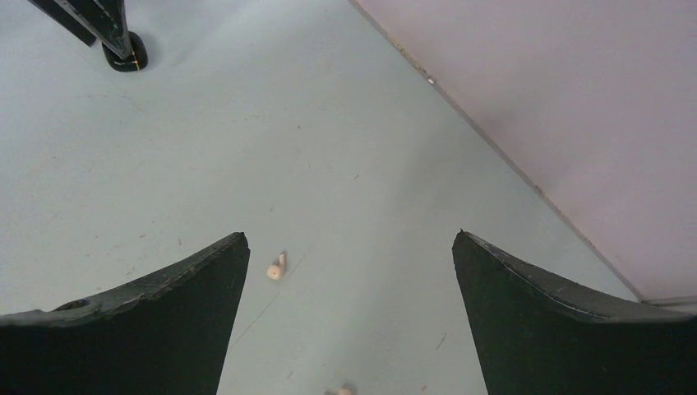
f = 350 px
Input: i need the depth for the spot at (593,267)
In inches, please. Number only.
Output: 23
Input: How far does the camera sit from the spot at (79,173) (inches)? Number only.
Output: 15
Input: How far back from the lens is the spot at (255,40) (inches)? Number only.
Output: 20
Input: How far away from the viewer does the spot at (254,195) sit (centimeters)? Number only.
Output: 43
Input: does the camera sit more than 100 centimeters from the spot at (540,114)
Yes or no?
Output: No
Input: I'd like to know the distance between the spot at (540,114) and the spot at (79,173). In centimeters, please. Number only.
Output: 61
